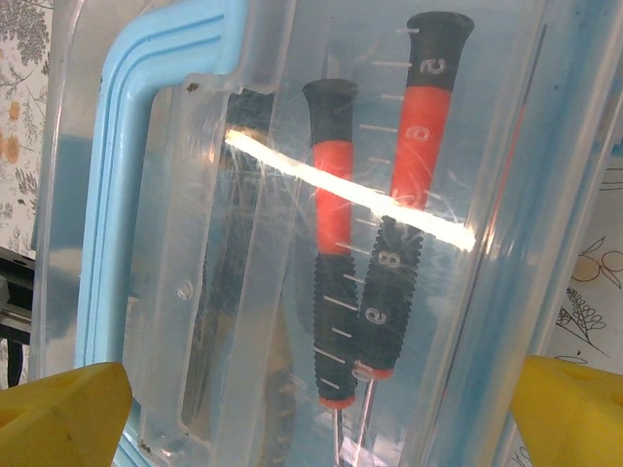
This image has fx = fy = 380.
Across and up/down, how far is the blue lid handle at (117,194) from where the TCP is pointing? A rough figure will do. 5 cm left, 4 cm up
